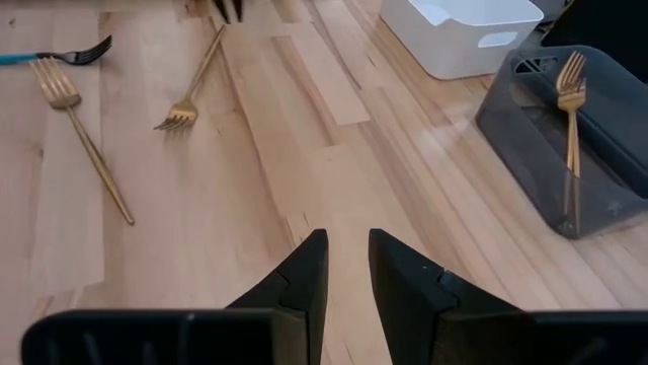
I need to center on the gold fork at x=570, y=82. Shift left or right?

Right, I think.

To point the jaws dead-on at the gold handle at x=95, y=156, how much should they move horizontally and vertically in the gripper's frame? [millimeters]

You'd move 214 millimeters left and 24 millimeters down.

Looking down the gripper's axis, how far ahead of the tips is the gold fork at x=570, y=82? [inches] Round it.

That'd be 11 inches.

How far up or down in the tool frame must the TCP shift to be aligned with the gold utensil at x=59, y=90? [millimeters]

Go 28 millimeters up.

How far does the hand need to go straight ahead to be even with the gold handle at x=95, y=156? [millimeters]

186 millimeters in the pointing direction.

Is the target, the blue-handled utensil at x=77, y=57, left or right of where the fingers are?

Left for the blue-handled utensil at x=77, y=57.

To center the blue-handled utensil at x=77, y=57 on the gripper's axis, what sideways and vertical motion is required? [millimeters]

Shift 282 millimeters left and 60 millimeters up.

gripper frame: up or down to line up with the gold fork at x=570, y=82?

It's up in the gripper's frame.

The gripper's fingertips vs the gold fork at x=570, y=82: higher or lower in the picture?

The gripper's fingertips are lower in the picture.

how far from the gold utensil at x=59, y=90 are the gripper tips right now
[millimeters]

roughly 367 millimeters

